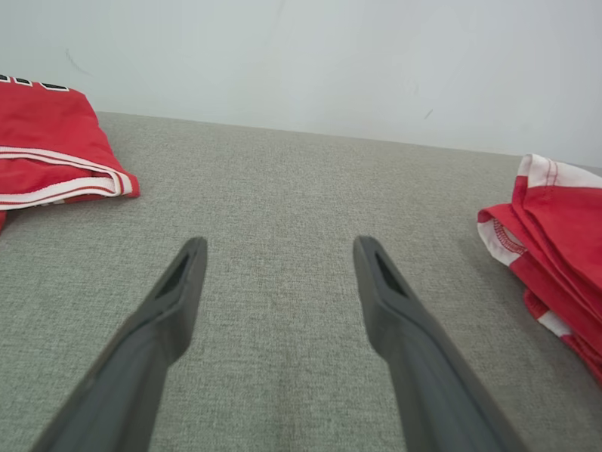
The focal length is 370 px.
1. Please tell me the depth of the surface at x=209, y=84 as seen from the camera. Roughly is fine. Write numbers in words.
Fifty-three centimetres
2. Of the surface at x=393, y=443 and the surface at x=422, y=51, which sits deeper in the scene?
The surface at x=422, y=51
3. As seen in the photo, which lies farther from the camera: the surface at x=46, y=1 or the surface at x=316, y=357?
The surface at x=46, y=1
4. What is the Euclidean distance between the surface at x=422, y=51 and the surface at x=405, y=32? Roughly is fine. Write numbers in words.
Four centimetres
